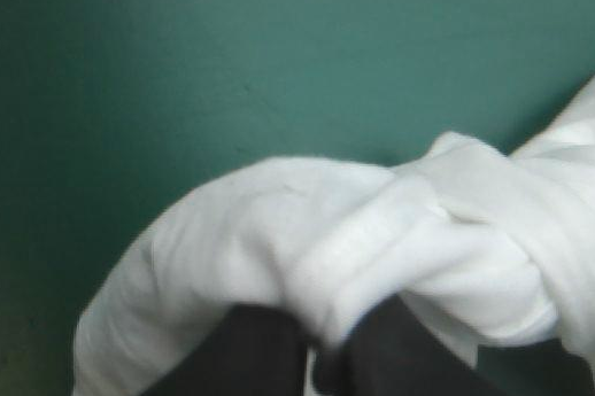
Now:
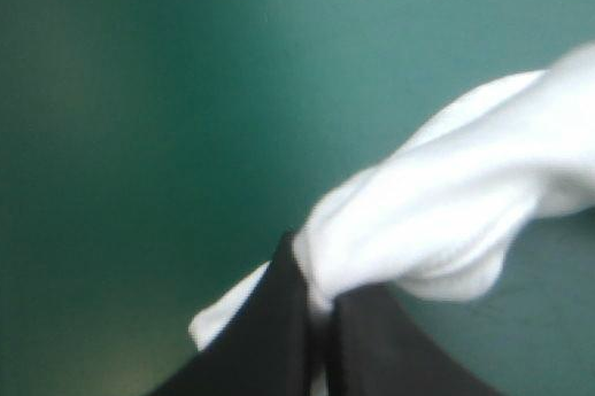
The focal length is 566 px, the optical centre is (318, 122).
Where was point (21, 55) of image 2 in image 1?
out of view
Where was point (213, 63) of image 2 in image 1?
out of view
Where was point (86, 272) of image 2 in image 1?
out of view
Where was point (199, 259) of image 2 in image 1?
out of view
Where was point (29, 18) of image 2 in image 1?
out of view
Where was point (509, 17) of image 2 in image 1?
out of view
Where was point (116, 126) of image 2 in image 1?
out of view
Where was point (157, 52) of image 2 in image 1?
out of view
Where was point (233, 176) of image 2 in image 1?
out of view
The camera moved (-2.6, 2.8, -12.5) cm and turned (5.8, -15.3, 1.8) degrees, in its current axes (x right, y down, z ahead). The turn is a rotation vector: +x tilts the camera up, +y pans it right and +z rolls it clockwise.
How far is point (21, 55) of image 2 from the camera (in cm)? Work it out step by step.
In image 1: out of view, so can't triangulate
Depth ≈ 37.0 cm
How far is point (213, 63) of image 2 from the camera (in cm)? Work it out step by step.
In image 1: out of view, so can't triangulate
Depth ≈ 35.5 cm
